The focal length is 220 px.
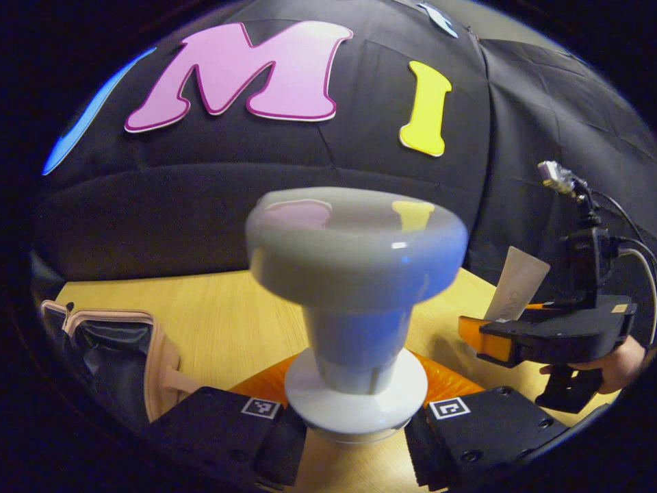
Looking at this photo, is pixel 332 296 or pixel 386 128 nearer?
pixel 332 296

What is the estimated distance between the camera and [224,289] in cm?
37.3

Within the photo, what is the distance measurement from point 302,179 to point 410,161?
0.25m

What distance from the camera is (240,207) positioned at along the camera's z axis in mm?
346

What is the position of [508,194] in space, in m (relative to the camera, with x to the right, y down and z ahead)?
(0.612, -0.212, 0.547)

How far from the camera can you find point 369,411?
6.1 centimetres

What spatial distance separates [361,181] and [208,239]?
0.31 meters

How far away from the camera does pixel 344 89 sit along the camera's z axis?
314mm

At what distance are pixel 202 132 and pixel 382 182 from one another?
36.7 cm

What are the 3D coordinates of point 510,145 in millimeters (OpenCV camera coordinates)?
(620, -417, 488)

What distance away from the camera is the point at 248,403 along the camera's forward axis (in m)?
0.06

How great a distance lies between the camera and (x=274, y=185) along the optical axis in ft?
1.16

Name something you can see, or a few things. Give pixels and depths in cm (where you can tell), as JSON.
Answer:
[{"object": "pink suitcase", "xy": [126, 356]}, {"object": "white pump bottle", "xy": [356, 301], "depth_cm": 4.2}, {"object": "white tube", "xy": [516, 293]}, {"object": "wooden table", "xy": [221, 329], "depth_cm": 28.5}]

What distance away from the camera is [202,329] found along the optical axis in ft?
0.91

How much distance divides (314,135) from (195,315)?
39.8 centimetres

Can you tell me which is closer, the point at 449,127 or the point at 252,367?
the point at 252,367

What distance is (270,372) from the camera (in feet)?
0.32

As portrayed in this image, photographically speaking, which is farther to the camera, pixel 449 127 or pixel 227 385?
pixel 449 127
